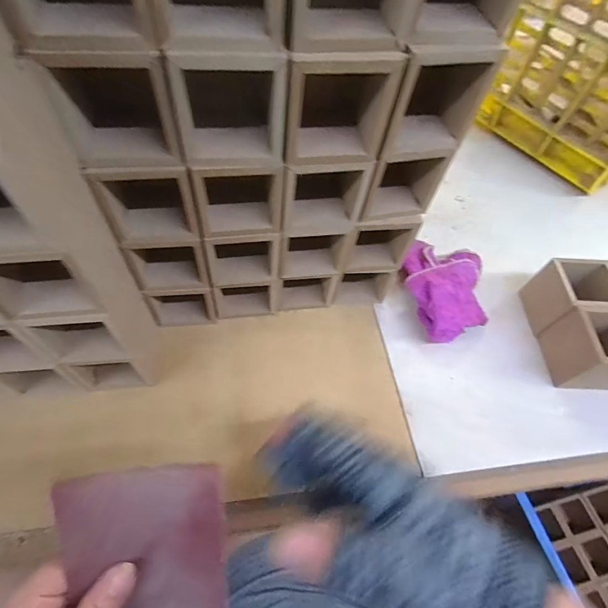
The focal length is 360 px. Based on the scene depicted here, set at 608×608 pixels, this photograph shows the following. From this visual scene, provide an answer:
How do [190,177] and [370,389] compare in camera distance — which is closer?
[190,177]

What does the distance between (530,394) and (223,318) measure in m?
0.323

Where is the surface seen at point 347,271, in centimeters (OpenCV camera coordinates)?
(4.2, -3.0, 36.1)

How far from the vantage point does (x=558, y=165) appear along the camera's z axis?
56.0 cm

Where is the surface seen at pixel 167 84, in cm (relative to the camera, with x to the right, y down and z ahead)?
(-7.2, -11.4, 19.6)

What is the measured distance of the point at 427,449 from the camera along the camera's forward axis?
1.067 ft

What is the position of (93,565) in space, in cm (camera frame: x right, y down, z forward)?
(-12.1, 15.1, 19.0)

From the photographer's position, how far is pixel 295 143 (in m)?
0.235

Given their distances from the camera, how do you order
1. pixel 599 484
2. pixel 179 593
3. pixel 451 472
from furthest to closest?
pixel 599 484, pixel 451 472, pixel 179 593

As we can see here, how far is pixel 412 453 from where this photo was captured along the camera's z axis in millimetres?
319

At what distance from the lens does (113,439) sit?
0.304m

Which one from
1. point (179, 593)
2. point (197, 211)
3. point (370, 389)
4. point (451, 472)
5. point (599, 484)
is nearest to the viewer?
point (179, 593)

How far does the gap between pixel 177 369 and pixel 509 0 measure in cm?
35.3

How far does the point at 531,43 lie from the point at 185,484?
64.9 centimetres

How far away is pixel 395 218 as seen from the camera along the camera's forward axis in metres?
0.314

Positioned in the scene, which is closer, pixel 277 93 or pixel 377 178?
pixel 277 93

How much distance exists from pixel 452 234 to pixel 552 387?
0.731 ft

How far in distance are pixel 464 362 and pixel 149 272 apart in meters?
0.330

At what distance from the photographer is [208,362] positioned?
1.163 ft

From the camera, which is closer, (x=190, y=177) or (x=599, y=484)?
(x=190, y=177)

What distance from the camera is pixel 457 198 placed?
0.530m

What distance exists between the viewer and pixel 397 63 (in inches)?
8.15

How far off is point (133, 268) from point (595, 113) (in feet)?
1.917
